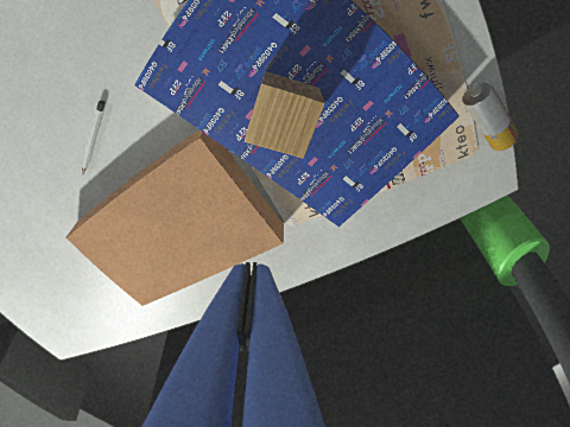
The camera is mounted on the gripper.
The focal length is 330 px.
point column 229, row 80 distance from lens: 23.0 centimetres.
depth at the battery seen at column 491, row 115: 24.1 centimetres.
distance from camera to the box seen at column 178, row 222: 30.8 centimetres.
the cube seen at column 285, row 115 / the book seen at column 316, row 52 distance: 5.9 centimetres.
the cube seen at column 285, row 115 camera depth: 20.5 centimetres.
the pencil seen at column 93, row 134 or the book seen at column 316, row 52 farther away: The pencil.
